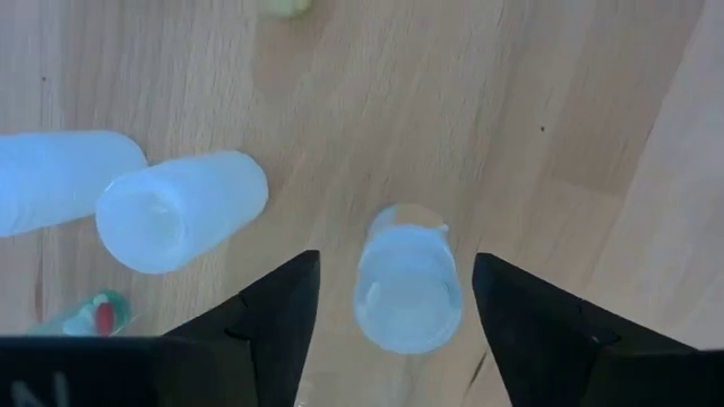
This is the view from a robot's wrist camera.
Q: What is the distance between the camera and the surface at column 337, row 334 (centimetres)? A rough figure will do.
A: About 18 cm from the camera.
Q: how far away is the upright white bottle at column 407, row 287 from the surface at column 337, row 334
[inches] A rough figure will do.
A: Close to 3 in.
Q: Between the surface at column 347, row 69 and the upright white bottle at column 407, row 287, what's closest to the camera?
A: Closer: the upright white bottle at column 407, row 287
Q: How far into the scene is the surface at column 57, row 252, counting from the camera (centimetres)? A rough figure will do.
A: Roughly 18 cm from the viewpoint.
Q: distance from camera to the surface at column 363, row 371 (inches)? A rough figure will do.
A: The camera is 7 in from the surface at column 363, row 371.
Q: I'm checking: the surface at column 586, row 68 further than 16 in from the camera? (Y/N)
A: N
